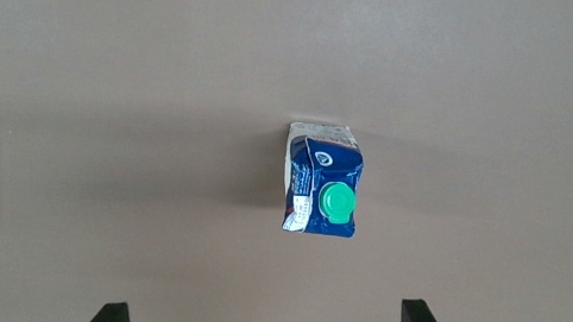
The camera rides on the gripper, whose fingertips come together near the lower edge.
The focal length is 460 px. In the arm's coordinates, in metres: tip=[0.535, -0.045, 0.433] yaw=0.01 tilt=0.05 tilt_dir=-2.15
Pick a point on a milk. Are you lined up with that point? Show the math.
Milk: pixel (322, 177)
Going straight down, the gripper lands at: (289, 162)
Offset right in the image ~ 0.029 m
Offset up in the image ~ -0.010 m
Image right, in the arm's axes = (cos(yaw), sin(yaw)) = (cos(0.01), sin(0.01)) = (1.000, 0.010)
Image up, in the arm's axes = (-sin(yaw), cos(yaw)) = (-0.010, 1.000)
Move = offset right * image right + offset up * image up = 0.029 * (1.000, 0.010) + (-0.010) * (-0.010, 1.000) = (0.029, -0.010) m
Target = tip + move = (0.535, -0.045) + (0.029, -0.010) = (0.564, -0.055) m
Length of the move = sqrt(0.029**2 + (-0.010)**2) = 0.031 m
Lined up (within 0.02 m)? 0.031 >= 0.02, so no
